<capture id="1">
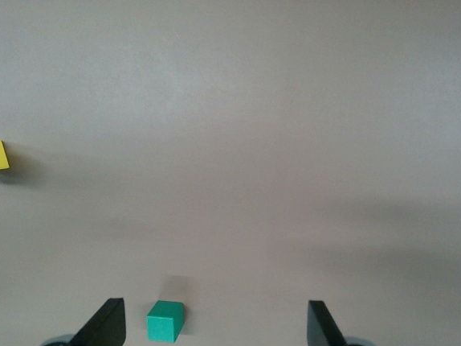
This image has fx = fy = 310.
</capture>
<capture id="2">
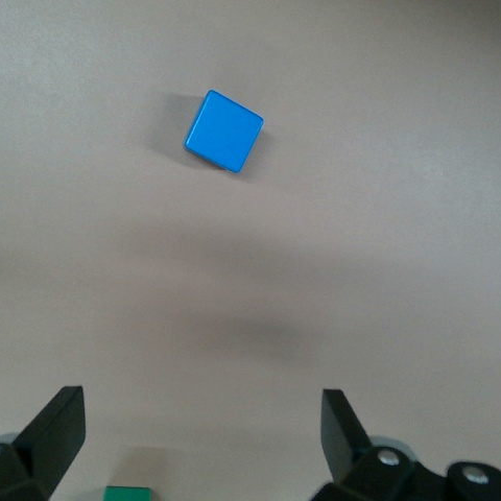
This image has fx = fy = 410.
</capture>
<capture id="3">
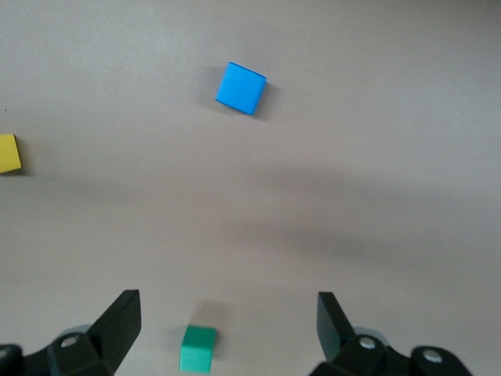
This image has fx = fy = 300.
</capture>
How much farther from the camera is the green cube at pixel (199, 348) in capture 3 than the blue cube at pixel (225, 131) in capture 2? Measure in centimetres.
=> 15.1 cm
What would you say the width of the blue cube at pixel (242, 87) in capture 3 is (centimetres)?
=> 5.3 cm
